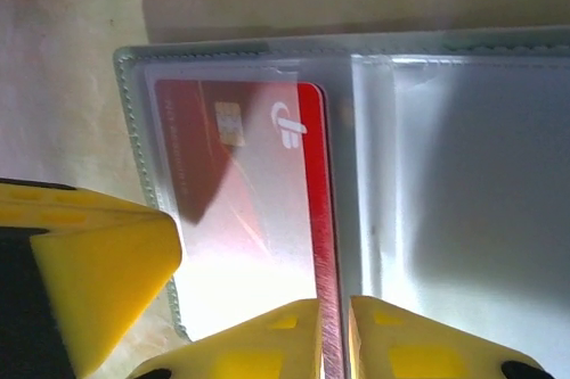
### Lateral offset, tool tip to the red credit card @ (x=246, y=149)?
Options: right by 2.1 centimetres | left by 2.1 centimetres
left by 2.1 centimetres

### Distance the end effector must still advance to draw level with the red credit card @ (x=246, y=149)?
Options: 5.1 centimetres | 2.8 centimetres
2.8 centimetres

